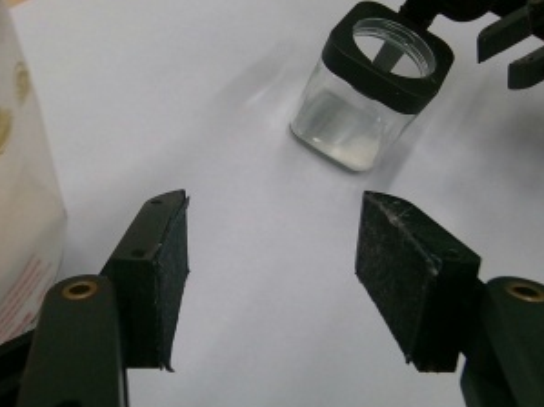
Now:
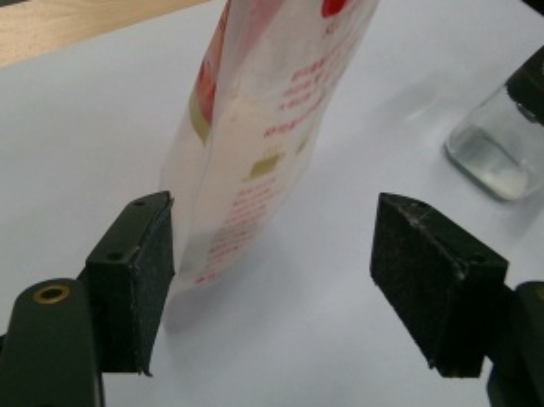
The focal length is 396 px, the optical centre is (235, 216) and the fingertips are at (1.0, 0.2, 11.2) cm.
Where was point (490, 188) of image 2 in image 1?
[340, 162]
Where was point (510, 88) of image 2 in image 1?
[326, 61]
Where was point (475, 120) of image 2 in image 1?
[308, 96]
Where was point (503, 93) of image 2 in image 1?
[323, 66]
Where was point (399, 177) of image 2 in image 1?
[243, 169]
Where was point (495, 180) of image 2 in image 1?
[343, 153]
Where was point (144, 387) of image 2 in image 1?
out of view
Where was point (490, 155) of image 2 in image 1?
[342, 125]
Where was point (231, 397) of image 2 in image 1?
out of view
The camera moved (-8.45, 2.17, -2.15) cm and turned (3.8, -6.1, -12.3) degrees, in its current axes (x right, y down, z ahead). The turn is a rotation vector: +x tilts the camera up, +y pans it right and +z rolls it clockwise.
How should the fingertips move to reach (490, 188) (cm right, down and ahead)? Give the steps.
Same point in image 1: (340, 162)
Lens distortion: small
Corrected for the turn = (340, 162) rotated by (-3.8, 6.1, 12.3) degrees = (392, 216)
Parallax in x = 392 - 490 = -98 px
Pixels from centre = 392 - 235 = 157 px
Depth = (focal length × move right - pixels from centre × move ahead) / parallax = (396 × (-8.45) - 157 × (-2.15)) / (-98) = (-3346.2 - (-337.55)) / (-98) = -3008.65 / (-98) = 30.7 cm
Right of the camera ≈ 20.0 cm
Down from the camera ≈ -2.2 cm
Offset = (right, down, depth) - fingertips = (20.0, -2.2, 30.7) - (1.0, 0.2, 11.2) = (19.0, -2.4, 19.5) cm
Is that point where the fingertips would close? no
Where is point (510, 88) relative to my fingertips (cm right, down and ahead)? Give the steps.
Same point in image 1: (326, 61)
Lens distortion: small
Corrected for the turn = (326, 61) rotated by (-3.8, 6.1, 12.3) degrees = (398, 113)
Parallax in x = 398 - 510 = -112 px
Pixels from centre = 398 - 235 = 163 px
Depth = (focal length × move right - pixels from centre × move ahead) / parallax = (396 × (-8.45) - 163 × (-2.15)) / (-112) = (-3346.2 - (-350.45)) / (-112) = -2995.75 / (-112) = 26.7 cm
Right of the camera ≈ 18.7 cm
Down from the camera ≈ -8.8 cm
Offset = (right, down, depth) - fingertips = (18.7, -8.8, 26.7) - (1.0, 0.2, 11.2) = (17.7, -9.0, 15.5) cm
Is that point where the fingertips would close? no
